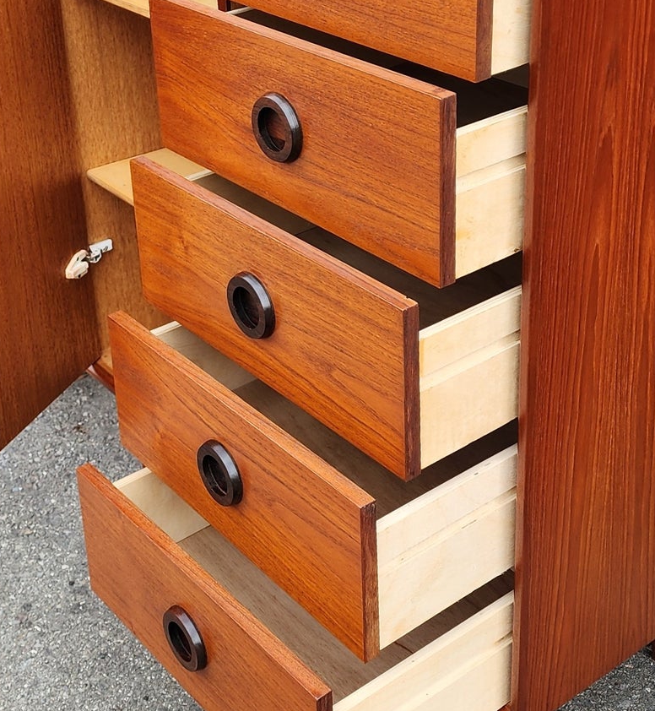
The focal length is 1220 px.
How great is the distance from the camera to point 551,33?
1.05 m

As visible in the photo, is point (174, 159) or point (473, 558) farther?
point (174, 159)

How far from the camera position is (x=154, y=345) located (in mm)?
1486

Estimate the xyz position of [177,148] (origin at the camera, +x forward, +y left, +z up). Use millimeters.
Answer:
(1458, 182, 252)

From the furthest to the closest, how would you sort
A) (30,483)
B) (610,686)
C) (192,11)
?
(30,483), (610,686), (192,11)

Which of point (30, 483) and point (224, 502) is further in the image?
point (30, 483)

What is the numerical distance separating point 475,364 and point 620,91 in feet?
0.97

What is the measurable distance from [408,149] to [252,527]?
0.52m

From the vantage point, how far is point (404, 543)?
126cm

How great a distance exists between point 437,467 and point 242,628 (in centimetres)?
40

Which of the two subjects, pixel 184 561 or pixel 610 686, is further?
pixel 610 686

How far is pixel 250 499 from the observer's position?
140 cm

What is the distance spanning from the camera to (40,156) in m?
1.93

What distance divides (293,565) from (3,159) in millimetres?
862

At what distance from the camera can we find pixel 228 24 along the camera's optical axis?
127cm

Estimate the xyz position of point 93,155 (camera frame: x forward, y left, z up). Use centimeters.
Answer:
(202, 39, 34)

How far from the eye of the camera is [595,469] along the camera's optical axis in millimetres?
1349

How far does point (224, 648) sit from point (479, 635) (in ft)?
0.93

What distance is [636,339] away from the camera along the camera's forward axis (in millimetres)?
1307

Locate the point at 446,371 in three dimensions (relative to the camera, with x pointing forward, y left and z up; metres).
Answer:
(1.20, -0.12, -0.01)

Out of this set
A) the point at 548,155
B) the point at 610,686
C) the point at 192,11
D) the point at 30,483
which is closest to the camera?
the point at 548,155

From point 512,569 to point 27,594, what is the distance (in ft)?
2.77

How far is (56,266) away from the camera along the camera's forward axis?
6.66 feet
